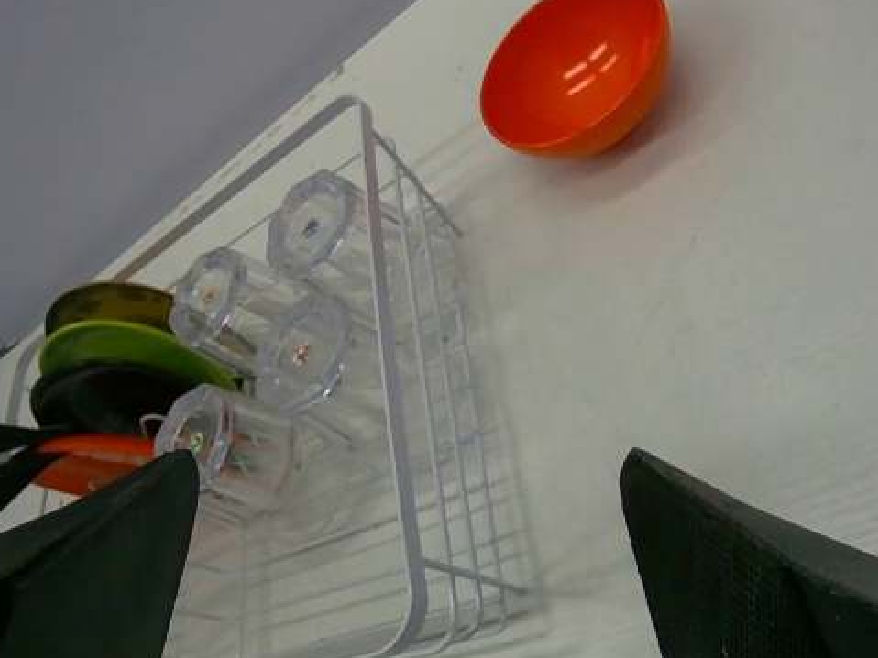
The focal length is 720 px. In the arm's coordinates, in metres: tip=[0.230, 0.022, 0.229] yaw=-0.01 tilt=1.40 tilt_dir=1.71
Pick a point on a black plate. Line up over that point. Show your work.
Black plate: at (96, 394)
Spot straight below the gripper: (749, 578)
Error right in the picture ≈ -0.351 m
Error up in the picture ≈ 0.140 m
Picture right, in the arm's axes = (cos(yaw), sin(yaw)) = (cos(-0.01), sin(-0.01)) = (1.000, -0.010)
Picture up, in the arm's axes = (-sin(yaw), cos(yaw)) = (0.010, 1.000)
Move = error right * picture right + error up * picture up = -0.351 * (1.000, -0.010) + 0.140 * (0.010, 1.000) = (-0.350, 0.144) m
Goal = tip + move = (0.230, 0.022) + (-0.350, 0.144) = (-0.120, 0.166) m
Distance to move = sqrt((-0.350)^2 + 0.144^2) = 0.378 m
Lined up to begin with (within 0.02 m)? 0.378 >= 0.02, so no
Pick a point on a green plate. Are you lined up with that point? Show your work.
Green plate: at (92, 339)
Spot straight below the gripper: (749, 578)
Error right in the picture ≈ -0.343 m
Error up in the picture ≈ 0.174 m
Picture right, in the arm's axes = (cos(yaw), sin(yaw)) = (cos(-0.01), sin(-0.01)) = (1.000, -0.010)
Picture up, in the arm's axes = (-sin(yaw), cos(yaw)) = (0.010, 1.000)
Move = error right * picture right + error up * picture up = -0.343 * (1.000, -0.010) + 0.174 * (0.010, 1.000) = (-0.341, 0.177) m
Goal = tip + move = (0.230, 0.022) + (-0.341, 0.177) = (-0.111, 0.199) m
Distance to move = sqrt((-0.341)^2 + 0.177^2) = 0.384 m
Lined up (within 0.02 m)? 0.384 >= 0.02, so no
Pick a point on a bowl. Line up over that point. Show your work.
Bowl: at (576, 70)
Spot straight below the gripper: (749, 578)
Error right in the picture ≈ -0.030 m
Error up in the picture ≈ 0.293 m
Picture right, in the arm's axes = (cos(yaw), sin(yaw)) = (cos(-0.01), sin(-0.01)) = (1.000, -0.010)
Picture up, in the arm's axes = (-sin(yaw), cos(yaw)) = (0.010, 1.000)
Move = error right * picture right + error up * picture up = -0.030 * (1.000, -0.010) + 0.293 * (0.010, 1.000) = (-0.027, 0.293) m
Goal = tip + move = (0.230, 0.022) + (-0.027, 0.293) = (0.203, 0.315) m
Distance to move = sqrt((-0.027)^2 + 0.293^2) = 0.294 m
Lined up to begin with (within 0.02 m)? 0.294 >= 0.02, so no
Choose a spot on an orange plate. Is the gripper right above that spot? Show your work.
Orange plate: at (96, 459)
Spot straight below the gripper: (749, 578)
Error right in the picture ≈ -0.355 m
Error up in the picture ≈ 0.099 m
Picture right, in the arm's axes = (cos(yaw), sin(yaw)) = (cos(-0.01), sin(-0.01)) = (1.000, -0.010)
Picture up, in the arm's axes = (-sin(yaw), cos(yaw)) = (0.010, 1.000)
Move = error right * picture right + error up * picture up = -0.355 * (1.000, -0.010) + 0.099 * (0.010, 1.000) = (-0.354, 0.103) m
Goal = tip + move = (0.230, 0.022) + (-0.354, 0.103) = (-0.124, 0.125) m
Distance to move = sqrt((-0.354)^2 + 0.103^2) = 0.369 m
Lined up (within 0.02 m)? 0.369 >= 0.02, so no
